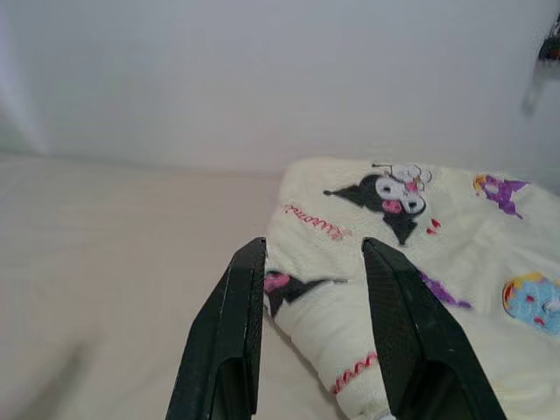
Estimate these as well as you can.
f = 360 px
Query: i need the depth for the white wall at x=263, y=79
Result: The white wall at x=263, y=79 sits 33.7 inches from the camera.
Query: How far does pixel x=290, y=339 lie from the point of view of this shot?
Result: The distance between the camera and pixel x=290, y=339 comes out to 20.3 inches.
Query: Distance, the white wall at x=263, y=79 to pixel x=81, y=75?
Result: Straight-line distance, the white wall at x=263, y=79 to pixel x=81, y=75: 18.8 inches.
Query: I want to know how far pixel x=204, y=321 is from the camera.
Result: From the viewpoint of this photo, pixel x=204, y=321 is 2.9 inches away.
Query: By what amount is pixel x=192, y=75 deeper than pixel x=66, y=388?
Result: In this image, pixel x=192, y=75 is behind pixel x=66, y=388 by roughly 16.5 inches.
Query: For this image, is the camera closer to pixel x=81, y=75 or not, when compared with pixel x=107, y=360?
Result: no
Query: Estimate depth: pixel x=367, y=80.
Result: Seen from the camera, pixel x=367, y=80 lies at a depth of 32.6 inches.
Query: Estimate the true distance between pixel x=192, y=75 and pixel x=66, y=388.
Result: From pixel x=192, y=75 to pixel x=66, y=388 it is 27.6 inches.
